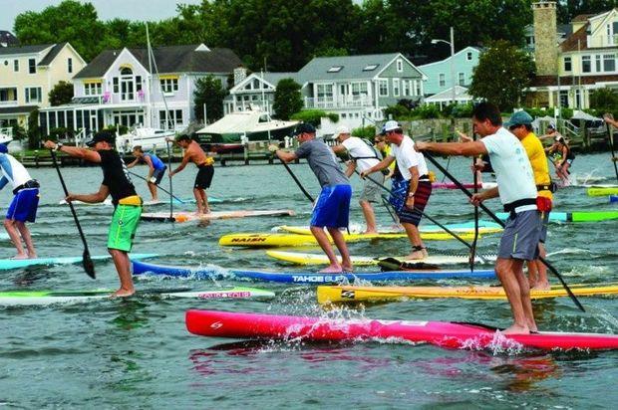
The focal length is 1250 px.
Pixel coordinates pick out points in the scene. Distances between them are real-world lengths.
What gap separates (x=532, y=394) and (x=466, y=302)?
4159 millimetres

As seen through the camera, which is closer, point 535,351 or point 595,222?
point 535,351

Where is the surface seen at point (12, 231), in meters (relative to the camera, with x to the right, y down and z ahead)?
(-4.54, 0.40, 19.22)

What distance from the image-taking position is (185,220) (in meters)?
28.0

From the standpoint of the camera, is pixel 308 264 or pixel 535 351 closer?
pixel 535 351

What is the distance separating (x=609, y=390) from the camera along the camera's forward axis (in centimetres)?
1070

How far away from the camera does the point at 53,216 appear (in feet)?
112

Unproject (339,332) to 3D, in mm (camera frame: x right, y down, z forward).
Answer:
(308, 1299, 12719)

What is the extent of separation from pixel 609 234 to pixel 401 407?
13087mm

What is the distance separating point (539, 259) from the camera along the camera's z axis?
43.7 ft

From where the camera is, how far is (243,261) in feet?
65.5

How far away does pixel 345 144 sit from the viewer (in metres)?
20.5

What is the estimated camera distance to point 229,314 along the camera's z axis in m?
12.8

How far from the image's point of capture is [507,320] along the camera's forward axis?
44.9ft

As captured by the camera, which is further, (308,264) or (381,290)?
(308,264)

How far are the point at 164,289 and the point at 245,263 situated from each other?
3640 millimetres

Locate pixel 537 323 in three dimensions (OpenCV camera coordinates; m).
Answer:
(2.47, 1.28, 13.52)

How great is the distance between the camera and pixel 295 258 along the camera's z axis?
1925cm

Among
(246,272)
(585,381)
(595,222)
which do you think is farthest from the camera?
(595,222)

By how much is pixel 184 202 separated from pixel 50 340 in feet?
70.9

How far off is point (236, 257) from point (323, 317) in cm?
759

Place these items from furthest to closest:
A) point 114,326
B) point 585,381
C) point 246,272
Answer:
point 246,272 → point 114,326 → point 585,381

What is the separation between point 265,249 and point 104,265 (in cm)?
302
